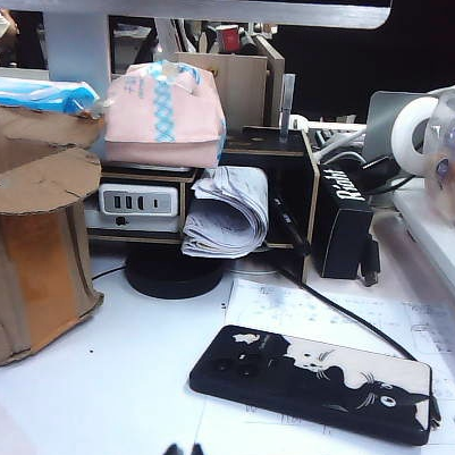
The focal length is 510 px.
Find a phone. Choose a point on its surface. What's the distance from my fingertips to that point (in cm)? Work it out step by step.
Where the fingertips would meet: pixel (188, 451), depth ≈ 9.6 cm
Phone: pixel (339, 387), depth ≈ 36.4 cm
Forward = object depth - fingertip depth = 36.4 - 9.6 = 26.8 cm
Right of the fingertips ≈ 8.1 cm
Down from the fingertips ≈ 5.9 cm
Straight-line distance = √(forward² + right² + down²) = √(26.8² + 8.1² + 5.9²) = 28.6 cm
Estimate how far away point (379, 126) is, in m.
0.682
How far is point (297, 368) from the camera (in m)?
0.383
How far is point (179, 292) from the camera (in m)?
0.492
